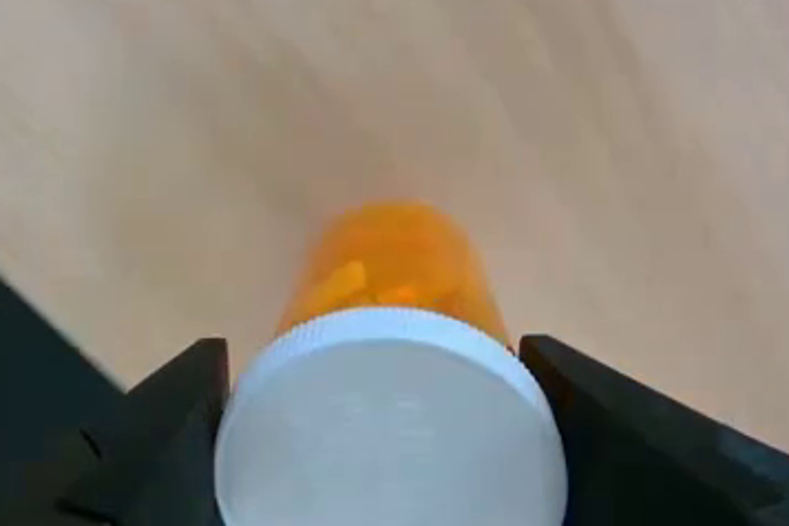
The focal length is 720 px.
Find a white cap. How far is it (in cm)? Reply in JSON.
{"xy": [394, 471], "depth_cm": 8.8}
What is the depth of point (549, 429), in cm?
8.4
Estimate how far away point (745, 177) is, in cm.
16.5
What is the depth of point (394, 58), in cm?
15.6
